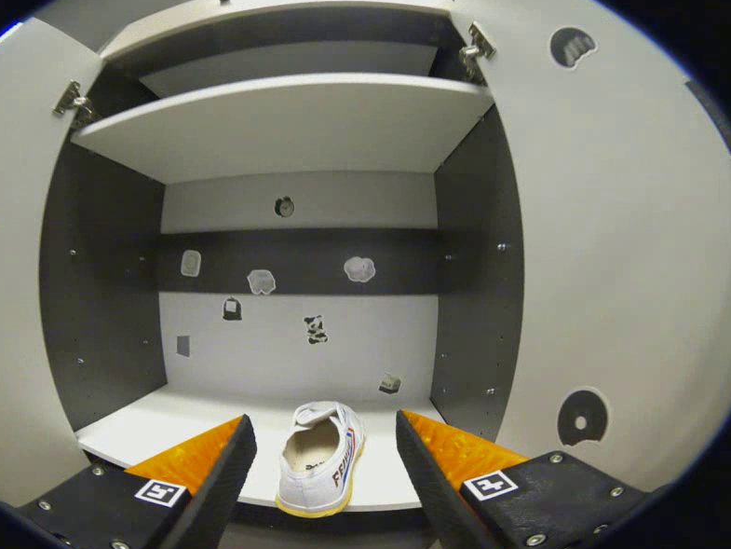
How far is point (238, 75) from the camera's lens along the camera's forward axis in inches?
13.55

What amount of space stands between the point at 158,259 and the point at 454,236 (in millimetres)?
513

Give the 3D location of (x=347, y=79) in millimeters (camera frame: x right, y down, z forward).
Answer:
(-7, -201, 216)

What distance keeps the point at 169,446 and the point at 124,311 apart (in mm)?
251

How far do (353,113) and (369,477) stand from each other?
1.503ft

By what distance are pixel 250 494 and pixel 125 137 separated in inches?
19.37

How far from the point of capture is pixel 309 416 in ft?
0.933

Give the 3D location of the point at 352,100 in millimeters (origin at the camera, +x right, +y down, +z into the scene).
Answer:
(-6, -198, 251)

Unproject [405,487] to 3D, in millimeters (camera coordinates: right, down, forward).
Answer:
(56, 258, 242)

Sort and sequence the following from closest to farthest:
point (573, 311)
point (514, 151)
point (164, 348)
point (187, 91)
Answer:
point (573, 311) → point (514, 151) → point (187, 91) → point (164, 348)

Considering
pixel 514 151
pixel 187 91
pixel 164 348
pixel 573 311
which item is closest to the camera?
pixel 573 311

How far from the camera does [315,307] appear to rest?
1.629 ft

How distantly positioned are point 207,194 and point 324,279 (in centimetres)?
28.0

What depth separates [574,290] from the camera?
0.480ft

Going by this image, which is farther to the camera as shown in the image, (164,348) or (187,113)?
(164,348)

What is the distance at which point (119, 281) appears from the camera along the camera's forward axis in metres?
0.342

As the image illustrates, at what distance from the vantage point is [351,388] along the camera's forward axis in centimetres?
50.3

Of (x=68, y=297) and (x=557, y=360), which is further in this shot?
(x=68, y=297)

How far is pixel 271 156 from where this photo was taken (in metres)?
0.396

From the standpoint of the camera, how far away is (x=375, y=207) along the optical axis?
49.9 centimetres

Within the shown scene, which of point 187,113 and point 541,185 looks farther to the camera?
point 187,113

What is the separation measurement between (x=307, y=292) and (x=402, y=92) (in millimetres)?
375

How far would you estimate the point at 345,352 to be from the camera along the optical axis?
1.643ft
